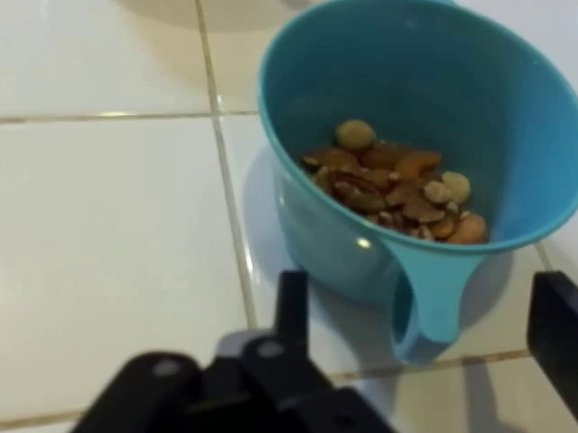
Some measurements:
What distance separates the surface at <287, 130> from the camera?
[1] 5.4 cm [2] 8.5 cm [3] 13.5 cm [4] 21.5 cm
[4] 21.5 cm
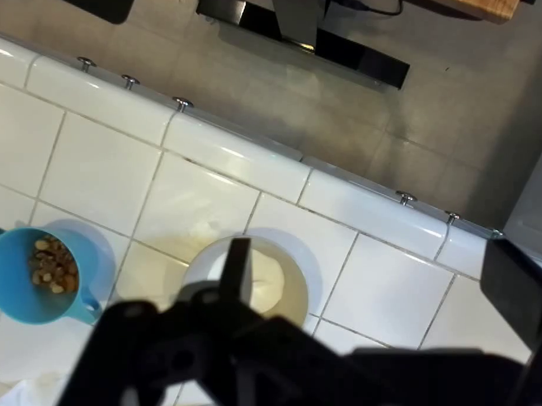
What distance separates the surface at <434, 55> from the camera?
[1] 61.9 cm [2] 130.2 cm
[2] 130.2 cm
